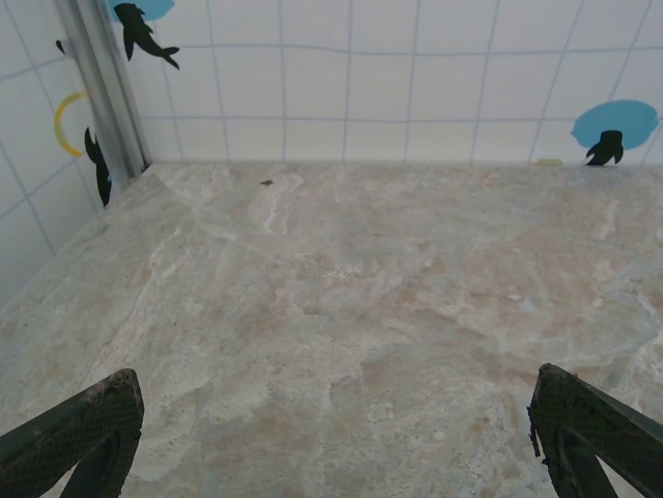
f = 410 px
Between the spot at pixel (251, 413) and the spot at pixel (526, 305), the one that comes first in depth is the spot at pixel (251, 413).
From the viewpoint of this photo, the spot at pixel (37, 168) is thirty-eight centimetres away.
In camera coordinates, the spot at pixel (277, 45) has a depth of forty-three centimetres.
